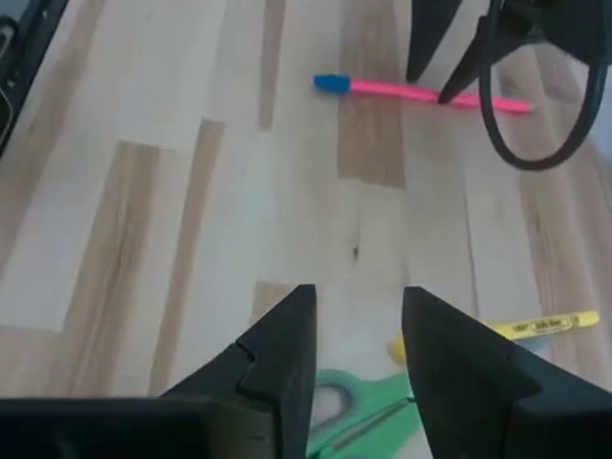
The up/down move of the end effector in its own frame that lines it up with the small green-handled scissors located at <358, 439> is 115 mm down.
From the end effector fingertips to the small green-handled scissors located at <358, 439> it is 137 mm.
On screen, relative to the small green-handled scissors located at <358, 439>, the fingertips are higher.
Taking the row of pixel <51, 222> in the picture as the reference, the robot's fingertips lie below it.
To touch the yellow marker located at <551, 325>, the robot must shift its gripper 131 mm to the right, 99 mm down and 144 mm forward.
